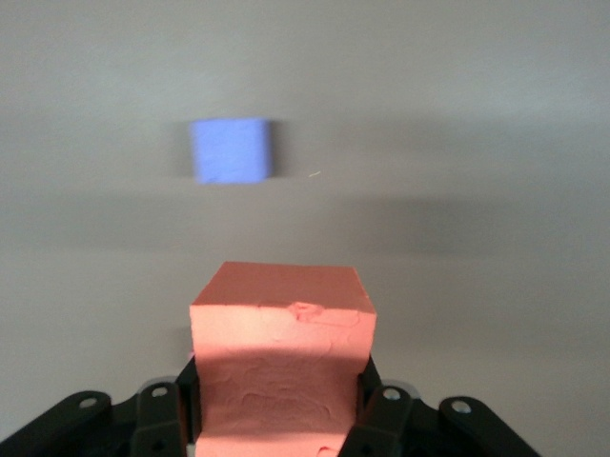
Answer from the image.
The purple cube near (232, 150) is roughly 6.0 cm across.
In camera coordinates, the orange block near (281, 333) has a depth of 12.7 cm.
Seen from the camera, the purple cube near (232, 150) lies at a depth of 34.6 cm.
